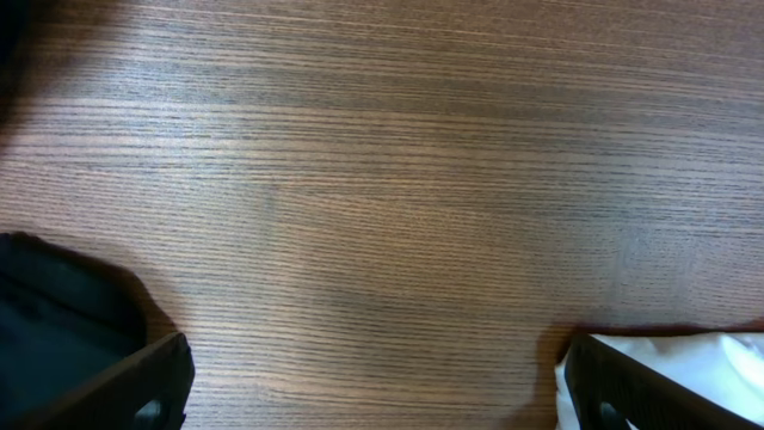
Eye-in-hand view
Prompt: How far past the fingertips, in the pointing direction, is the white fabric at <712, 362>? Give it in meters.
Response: 0.07

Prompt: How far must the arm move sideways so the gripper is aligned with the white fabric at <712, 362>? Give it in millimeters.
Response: right 166

